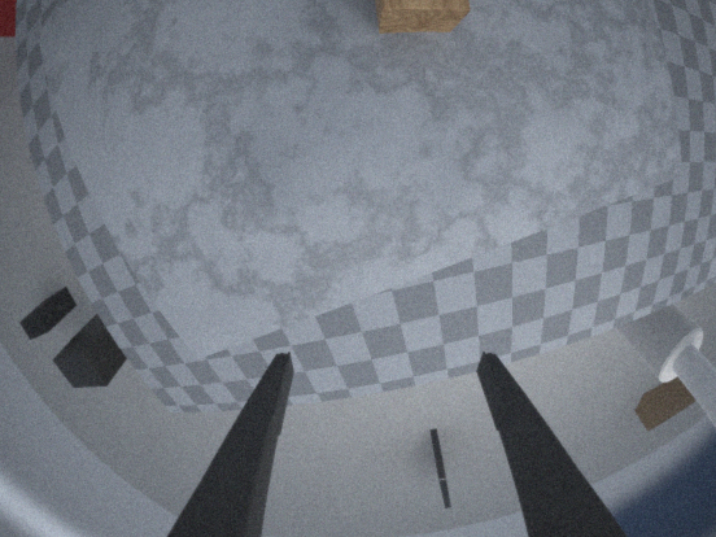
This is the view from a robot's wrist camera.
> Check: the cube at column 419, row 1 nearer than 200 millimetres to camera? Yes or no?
yes
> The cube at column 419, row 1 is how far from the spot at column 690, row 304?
approximately 2625 millimetres
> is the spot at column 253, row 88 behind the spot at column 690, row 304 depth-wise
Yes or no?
no
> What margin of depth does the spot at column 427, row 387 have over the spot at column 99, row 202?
approximately 1326 millimetres
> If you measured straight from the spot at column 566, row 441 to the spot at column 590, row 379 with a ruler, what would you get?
approximately 839 millimetres
